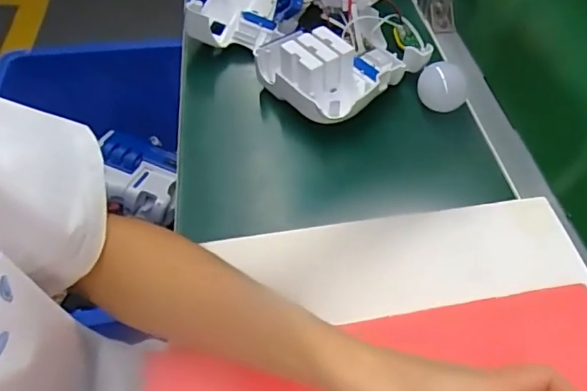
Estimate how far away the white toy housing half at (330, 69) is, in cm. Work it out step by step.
Edge pixels: (256, 49), (378, 95)
True span ≈ 16.0 cm
Span in pixels = sqrt((378 - 256)^2 + (95 - 49)^2) = 130 px
Focal length ≈ 510 px
Distance from the camera = focal length * true span / span in pixels = 510 * 16.0 / 130 = 62.8 cm
